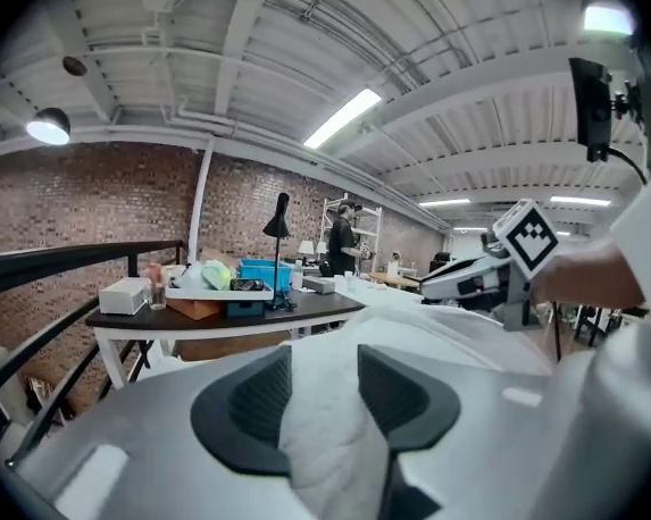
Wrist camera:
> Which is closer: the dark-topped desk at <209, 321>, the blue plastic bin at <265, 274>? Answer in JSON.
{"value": "dark-topped desk"}
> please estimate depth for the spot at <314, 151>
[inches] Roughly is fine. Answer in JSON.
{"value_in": 99}
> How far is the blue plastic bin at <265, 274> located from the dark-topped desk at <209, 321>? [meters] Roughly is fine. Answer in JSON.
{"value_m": 0.44}
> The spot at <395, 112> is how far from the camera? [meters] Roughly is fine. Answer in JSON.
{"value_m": 1.61}
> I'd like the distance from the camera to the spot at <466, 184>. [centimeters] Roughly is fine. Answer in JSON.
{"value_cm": 325}
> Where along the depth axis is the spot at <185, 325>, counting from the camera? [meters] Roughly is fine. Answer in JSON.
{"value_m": 0.46}
